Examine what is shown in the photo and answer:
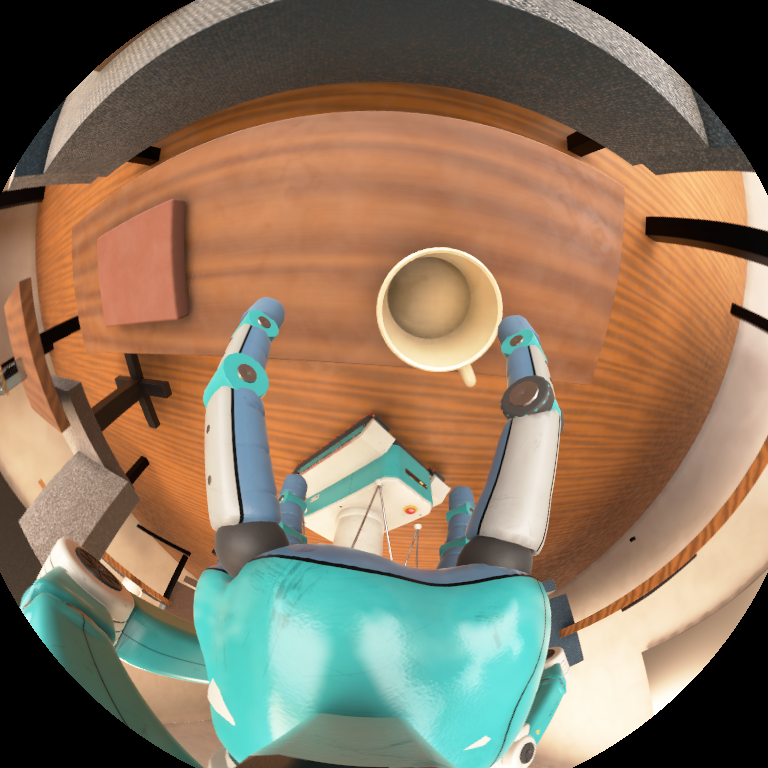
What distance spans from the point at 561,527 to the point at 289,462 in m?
1.748

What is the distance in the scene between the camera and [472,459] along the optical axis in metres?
0.964

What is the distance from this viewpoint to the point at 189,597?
1.079 meters

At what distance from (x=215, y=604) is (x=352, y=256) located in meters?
0.276

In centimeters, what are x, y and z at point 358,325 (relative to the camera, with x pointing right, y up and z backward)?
(-2.8, 6.4, -27.7)

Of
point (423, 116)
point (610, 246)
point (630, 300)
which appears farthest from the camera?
point (630, 300)

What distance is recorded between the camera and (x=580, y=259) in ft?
0.725

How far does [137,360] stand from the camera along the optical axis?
746mm

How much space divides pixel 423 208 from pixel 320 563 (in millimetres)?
279

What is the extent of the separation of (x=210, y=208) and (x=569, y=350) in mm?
486

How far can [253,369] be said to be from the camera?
0.063 m

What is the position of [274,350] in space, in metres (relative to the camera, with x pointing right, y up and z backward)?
(-0.134, 0.041, -0.294)

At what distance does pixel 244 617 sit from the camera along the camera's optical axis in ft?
0.066

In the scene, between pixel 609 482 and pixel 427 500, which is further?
pixel 609 482

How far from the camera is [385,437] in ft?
2.632

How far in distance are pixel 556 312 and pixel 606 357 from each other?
0.809 metres

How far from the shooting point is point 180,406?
0.922m

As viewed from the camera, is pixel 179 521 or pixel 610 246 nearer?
pixel 610 246

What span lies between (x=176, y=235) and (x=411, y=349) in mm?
320

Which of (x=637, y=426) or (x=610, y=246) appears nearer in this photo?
(x=610, y=246)

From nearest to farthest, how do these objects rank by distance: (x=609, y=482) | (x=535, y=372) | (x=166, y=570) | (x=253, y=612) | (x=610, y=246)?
(x=253, y=612) < (x=535, y=372) < (x=610, y=246) < (x=609, y=482) < (x=166, y=570)

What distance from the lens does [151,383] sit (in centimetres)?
76.4

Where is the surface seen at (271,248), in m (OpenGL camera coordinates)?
(-0.124, 0.149, -0.238)
